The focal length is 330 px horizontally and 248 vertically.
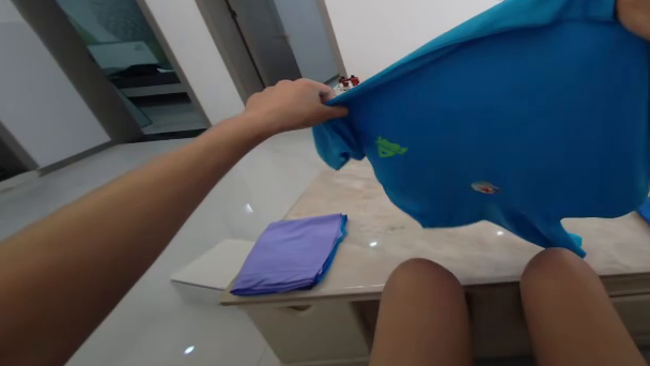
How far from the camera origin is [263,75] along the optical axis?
11.348 ft

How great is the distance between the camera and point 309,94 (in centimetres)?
42.0

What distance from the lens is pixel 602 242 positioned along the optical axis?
64.3cm

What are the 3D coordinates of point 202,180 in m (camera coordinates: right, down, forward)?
(-0.096, -0.008, 0.345)

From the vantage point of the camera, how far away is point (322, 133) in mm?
502

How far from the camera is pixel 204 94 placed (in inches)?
141.86

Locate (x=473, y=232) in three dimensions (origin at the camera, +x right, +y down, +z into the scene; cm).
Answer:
(34.0, 16.7, 79.5)

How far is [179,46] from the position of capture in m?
3.084

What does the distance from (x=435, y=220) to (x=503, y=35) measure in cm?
48.4

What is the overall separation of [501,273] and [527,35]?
2.052 feet

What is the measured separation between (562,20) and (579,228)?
27.01 inches

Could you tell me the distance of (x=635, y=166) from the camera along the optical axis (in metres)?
0.318

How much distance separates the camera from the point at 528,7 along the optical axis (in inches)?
9.26

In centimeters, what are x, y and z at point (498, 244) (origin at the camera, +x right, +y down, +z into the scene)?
(37.2, 19.4, 73.6)

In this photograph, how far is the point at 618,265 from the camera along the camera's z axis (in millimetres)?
597

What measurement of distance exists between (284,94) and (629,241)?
78.2cm
